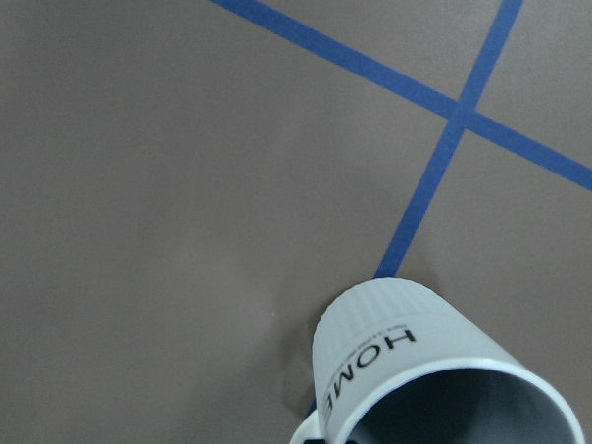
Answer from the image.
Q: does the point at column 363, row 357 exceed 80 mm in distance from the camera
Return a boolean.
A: True
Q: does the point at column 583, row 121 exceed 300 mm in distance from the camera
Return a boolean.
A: False
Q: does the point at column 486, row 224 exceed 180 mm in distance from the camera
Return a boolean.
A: True
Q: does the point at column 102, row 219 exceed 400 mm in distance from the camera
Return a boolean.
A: False
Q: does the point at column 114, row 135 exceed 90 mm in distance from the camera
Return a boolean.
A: True
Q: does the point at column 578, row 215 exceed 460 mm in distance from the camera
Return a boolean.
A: False
